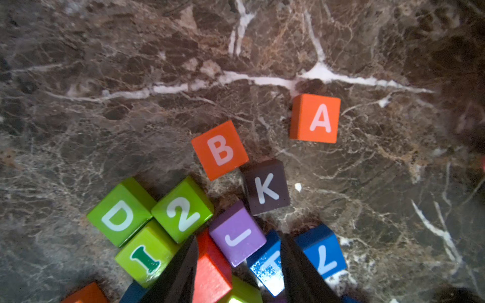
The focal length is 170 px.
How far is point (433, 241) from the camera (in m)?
0.152
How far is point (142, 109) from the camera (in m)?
0.121
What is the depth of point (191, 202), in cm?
11.2
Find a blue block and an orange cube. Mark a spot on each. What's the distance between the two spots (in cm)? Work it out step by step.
Blue block: pixel (317, 242), depth ≈ 12.4 cm
Orange cube: pixel (315, 115), depth ≈ 11.8 cm
Gap across the image ≈ 8.6 cm
Depth gap = 12.4 − 11.8 = 0.6 cm
Distance = √(gap across the image² + depth gap²) = √(8.6² + 0.6²) = 8.6 cm
